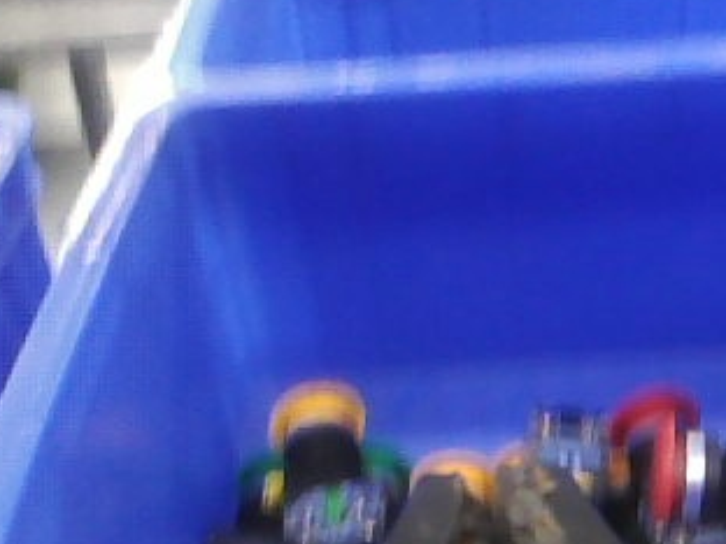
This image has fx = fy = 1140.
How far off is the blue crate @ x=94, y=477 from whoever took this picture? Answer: 34.5 centimetres
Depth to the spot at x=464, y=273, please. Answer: 51.1 centimetres
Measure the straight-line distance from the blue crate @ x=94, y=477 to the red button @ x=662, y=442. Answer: 18.9 centimetres
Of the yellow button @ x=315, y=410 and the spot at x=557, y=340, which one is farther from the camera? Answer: the spot at x=557, y=340
